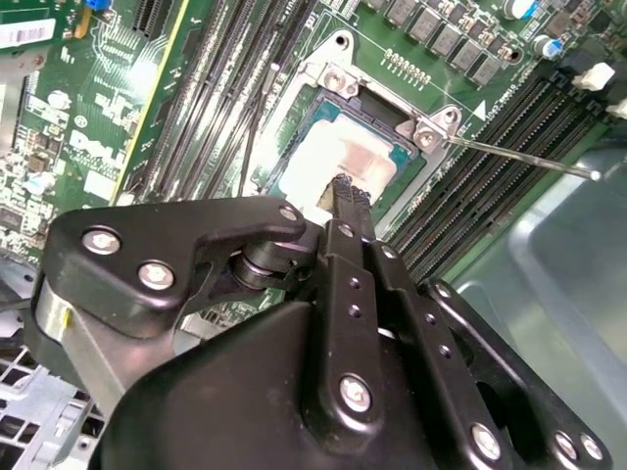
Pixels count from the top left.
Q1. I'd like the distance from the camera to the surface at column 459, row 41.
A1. Roughly 15.0 centimeters

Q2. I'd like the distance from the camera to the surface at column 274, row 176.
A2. Roughly 18.1 centimeters

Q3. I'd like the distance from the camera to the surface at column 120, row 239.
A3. Roughly 7.2 centimeters

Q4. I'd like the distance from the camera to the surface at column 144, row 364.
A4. Roughly 6.4 centimeters

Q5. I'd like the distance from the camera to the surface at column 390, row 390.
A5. Roughly 7.6 centimeters

